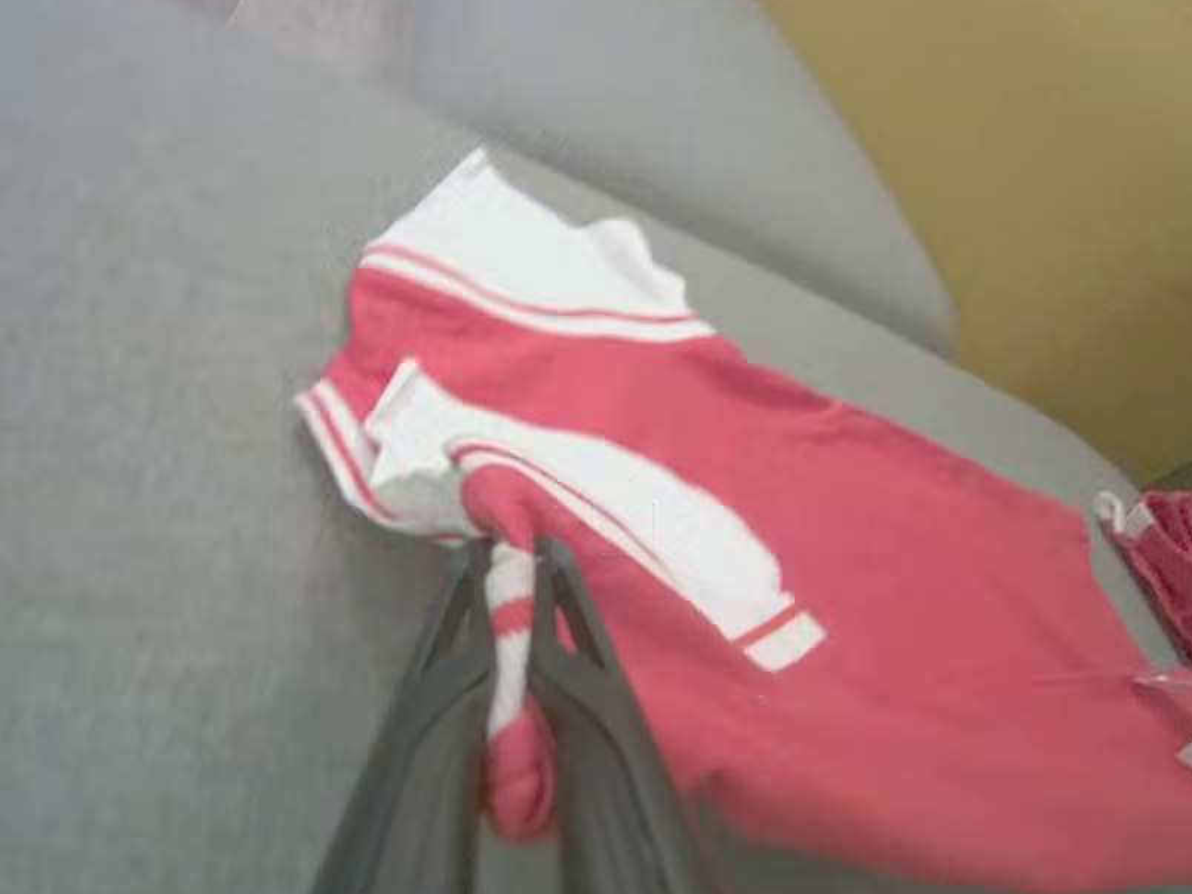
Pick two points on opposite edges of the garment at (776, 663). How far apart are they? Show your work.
Real size ≈ 30.4 cm
Edge pixels: (325, 371), (1123, 887)
Size in the image = √((1123 - 325)² + (887 - 371)²) = 950 px
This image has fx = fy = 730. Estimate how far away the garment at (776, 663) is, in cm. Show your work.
Distance from the camera = focal length · real size / size in the image = 730 · 30.4 / 950 = 23.4 cm
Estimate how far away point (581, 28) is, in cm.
64.0
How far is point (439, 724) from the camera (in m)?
0.072
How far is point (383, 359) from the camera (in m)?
0.231
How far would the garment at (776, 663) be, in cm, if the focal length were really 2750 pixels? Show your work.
Distance from the camera = focal length · real size / size in the image = 2750 · 30.4 / 950 = 88.0 cm
